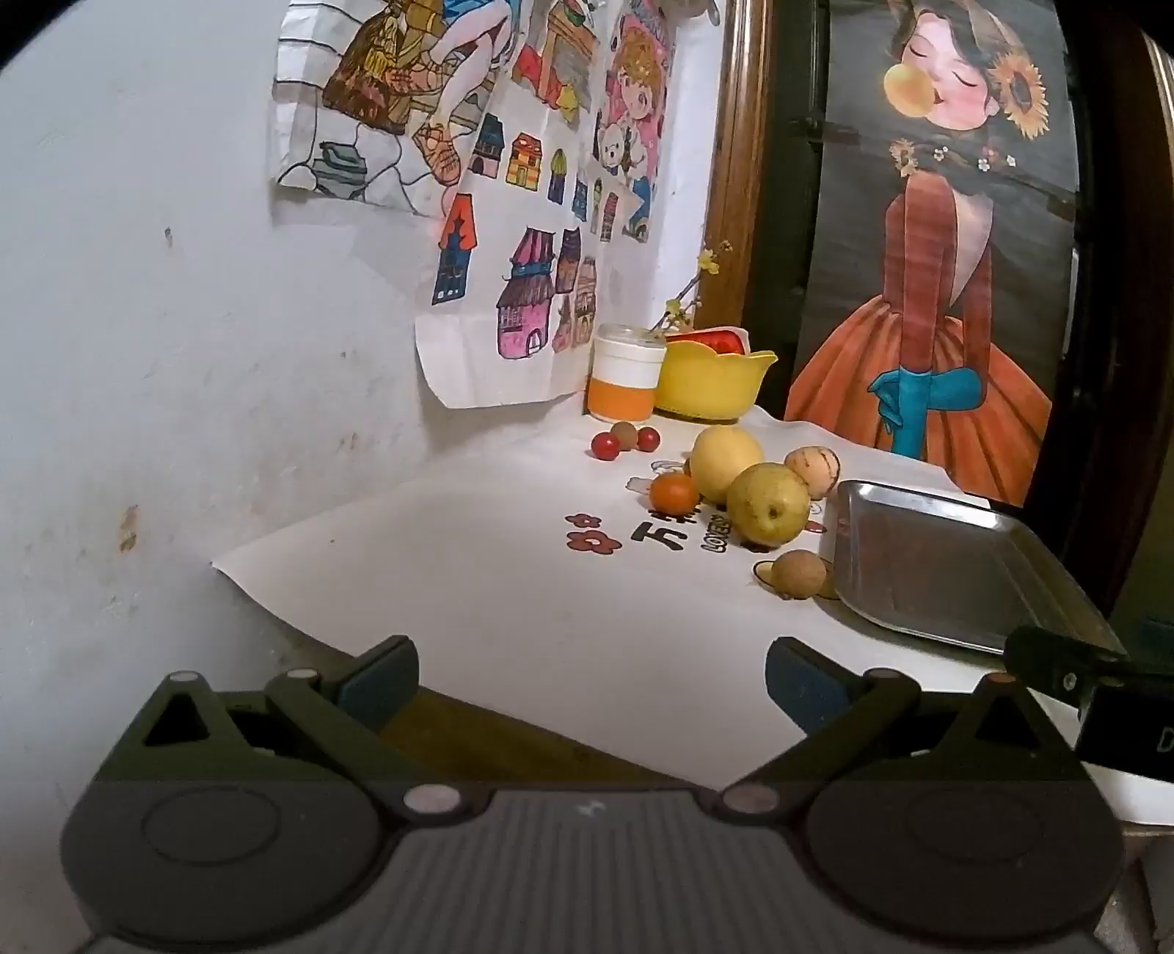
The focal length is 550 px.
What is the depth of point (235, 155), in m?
0.160
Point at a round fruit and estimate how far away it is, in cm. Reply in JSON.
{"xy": [676, 494], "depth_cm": 35.9}
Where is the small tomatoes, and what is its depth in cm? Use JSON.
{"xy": [607, 444], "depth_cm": 46.5}
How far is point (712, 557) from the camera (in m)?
0.309
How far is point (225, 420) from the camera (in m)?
0.207
